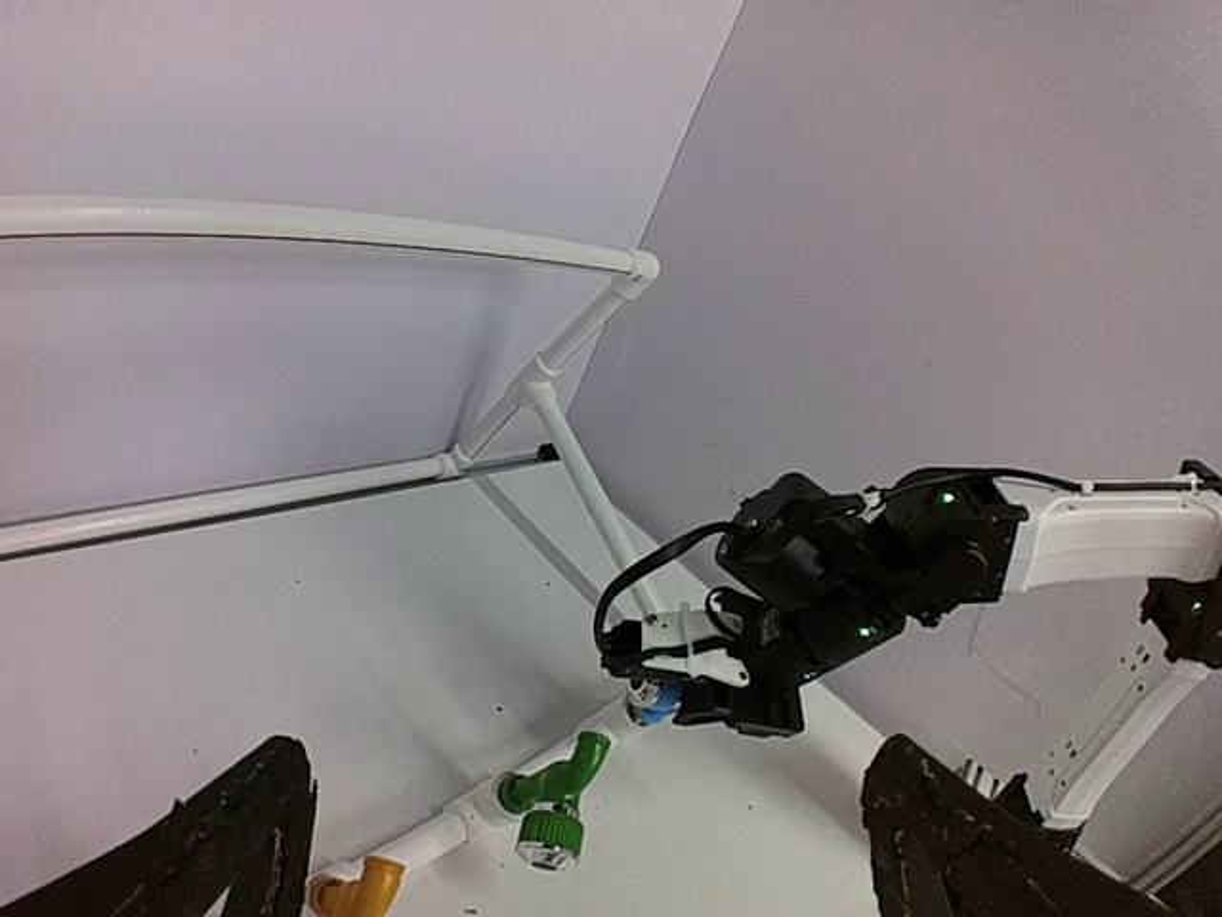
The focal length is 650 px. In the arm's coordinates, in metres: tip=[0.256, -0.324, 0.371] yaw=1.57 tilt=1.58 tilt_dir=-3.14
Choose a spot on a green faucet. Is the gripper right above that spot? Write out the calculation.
Green faucet: at (554, 812)
Where the gripper would land: below the image
Error right in the image ≈ 0.075 m
Error up in the image ≈ 0.155 m
Image right, in the arm's axes = (cos(yaw), sin(yaw)) = (cos(1.57), sin(1.57)) = (0.001, 1.000)
Image up, in the arm's axes = (-sin(yaw), cos(yaw)) = (-1.000, 0.001)
Move = error right × image right + error up × image up = 0.075 × (0.001, 1.000) + 0.155 × (-1.000, 0.001) = (-0.155, 0.075) m
New position = tip + move = (0.256, -0.324) + (-0.155, 0.075) = (0.101, -0.249) m
Distance to move = √((-0.155)² + 0.075²) = 0.172 m
Lined up (within 0.02 m)? 0.172 ≥ 0.02, so no
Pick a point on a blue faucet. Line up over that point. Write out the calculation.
Blue faucet: at (659, 703)
Where the gripper would land: below the image
Error right in the image ≈ 0.155 m
Error up in the image ≈ 0.277 m
Image right, in the arm's axes = (cos(yaw), sin(yaw)) = (cos(1.57), sin(1.57)) = (0.001, 1.000)
Image up, in the arm's axes = (-sin(yaw), cos(yaw)) = (-1.000, 0.001)
Move = error right × image right + error up × image up = 0.155 × (0.001, 1.000) + 0.277 × (-1.000, 0.001) = (-0.277, 0.155) m
New position = tip + move = (0.256, -0.324) + (-0.277, 0.155) = (-0.021, -0.169) m
Distance to move = √((-0.277)² + 0.155²) = 0.317 m
Lined up already (within 0.02 m)? 0.317 ≥ 0.02, so no
